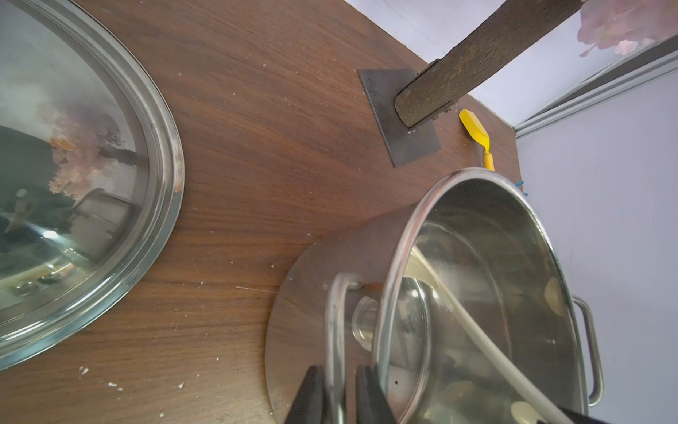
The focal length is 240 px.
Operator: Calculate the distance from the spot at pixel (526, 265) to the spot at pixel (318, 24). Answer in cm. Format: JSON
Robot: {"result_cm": 39.3}
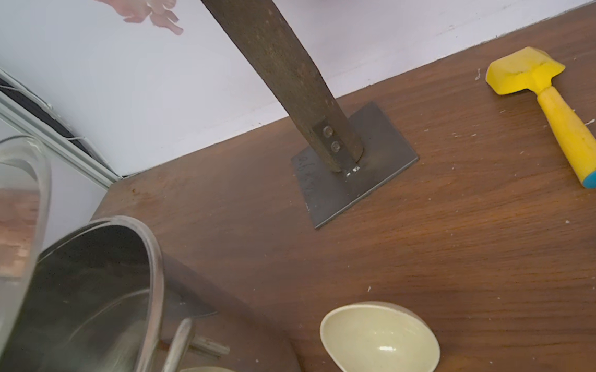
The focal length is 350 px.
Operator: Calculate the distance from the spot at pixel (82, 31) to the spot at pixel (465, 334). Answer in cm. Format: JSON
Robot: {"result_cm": 71.6}
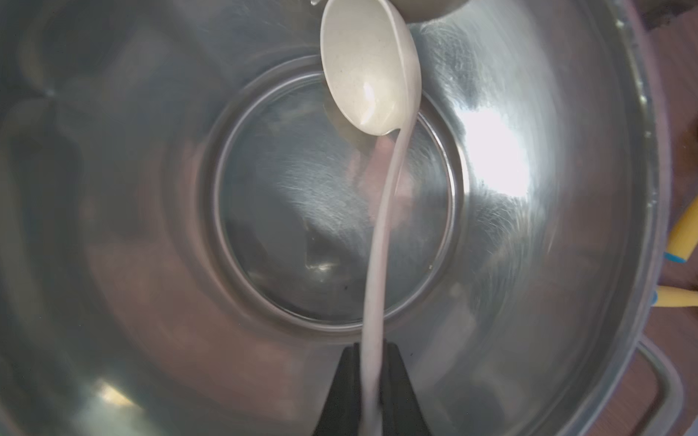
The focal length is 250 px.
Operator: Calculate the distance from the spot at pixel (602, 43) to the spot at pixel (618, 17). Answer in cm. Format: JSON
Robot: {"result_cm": 1.0}
